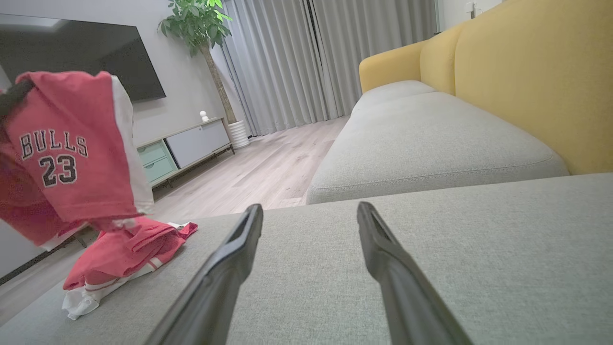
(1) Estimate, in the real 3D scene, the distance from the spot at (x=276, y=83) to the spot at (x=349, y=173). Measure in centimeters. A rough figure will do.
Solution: ~346 centimeters.
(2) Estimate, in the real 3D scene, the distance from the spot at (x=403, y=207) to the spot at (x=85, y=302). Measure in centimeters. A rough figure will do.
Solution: ~46 centimeters.
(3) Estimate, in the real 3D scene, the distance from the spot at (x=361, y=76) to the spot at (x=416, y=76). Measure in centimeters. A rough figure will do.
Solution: ~55 centimeters.
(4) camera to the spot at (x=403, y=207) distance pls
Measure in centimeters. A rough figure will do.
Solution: ~34 centimeters.
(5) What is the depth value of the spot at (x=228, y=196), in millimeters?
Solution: ~1711 millimeters.
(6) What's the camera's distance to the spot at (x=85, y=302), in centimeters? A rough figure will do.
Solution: ~31 centimeters.
